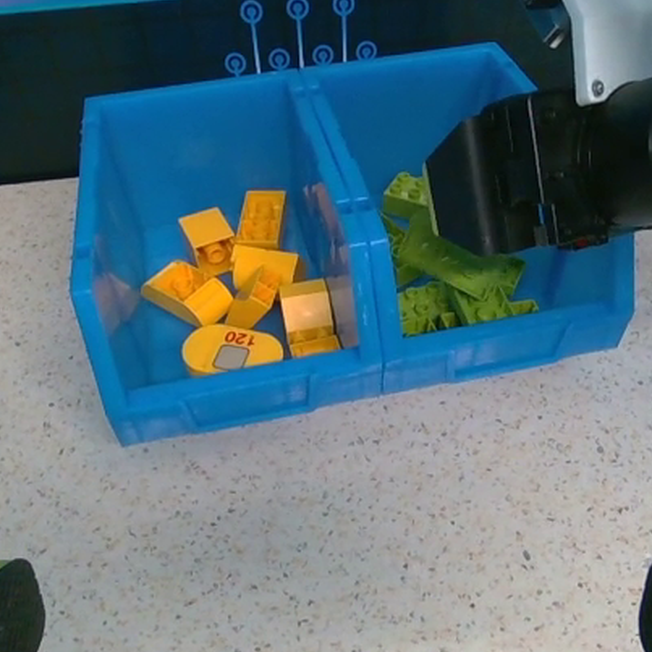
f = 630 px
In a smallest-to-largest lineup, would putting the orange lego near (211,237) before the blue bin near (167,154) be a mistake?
no

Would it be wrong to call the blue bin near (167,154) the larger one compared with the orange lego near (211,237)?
no

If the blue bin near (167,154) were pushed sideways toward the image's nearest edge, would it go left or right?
left

